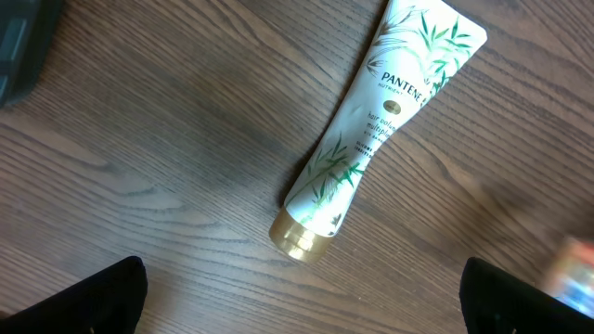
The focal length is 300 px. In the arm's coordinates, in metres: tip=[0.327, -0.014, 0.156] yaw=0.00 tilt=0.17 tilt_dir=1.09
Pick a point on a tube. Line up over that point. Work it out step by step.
Tube: pixel (428, 38)
Spot straight below the gripper: (281, 147)
Offset right in the picture ≈ 0.099 m
Offset up in the picture ≈ 0.084 m
Picture right, in the arm's axes = (cos(yaw), sin(yaw)) = (cos(0.00), sin(0.00)) = (1.000, 0.000)
Picture up, in the arm's axes = (-sin(yaw), cos(yaw)) = (0.000, 1.000)
Move = offset right × picture right + offset up × picture up = 0.099 × (1.000, 0.000) + 0.084 × (0.000, 1.000) = (0.099, 0.084) m
Target = tip + move = (0.327, -0.014) + (0.099, 0.084) = (0.426, 0.070) m
Length of the move = √(0.099² + 0.084²) = 0.130 m
Already lined up (within 0.02 m)? 0.130 ≥ 0.02, so no
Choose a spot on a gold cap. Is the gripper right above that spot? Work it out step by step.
Gold cap: pixel (303, 245)
Spot straight below the gripper: (281, 147)
Offset right in the picture ≈ 0.015 m
Offset up in the picture ≈ -0.062 m
Picture right, in the arm's axes = (cos(yaw), sin(yaw)) = (cos(0.00), sin(0.00)) = (1.000, 0.000)
Picture up, in the arm's axes = (-sin(yaw), cos(yaw)) = (0.000, 1.000)
Move = offset right × picture right + offset up × picture up = 0.015 × (1.000, 0.000) + (-0.062) × (0.000, 1.000) = (0.015, -0.062) m
Target = tip + move = (0.327, -0.014) + (0.015, -0.062) = (0.342, -0.076) m
Length of the move = √(0.015² + (-0.062)²) = 0.064 m
Lined up (within 0.02 m)? 0.064 ≥ 0.02, so no
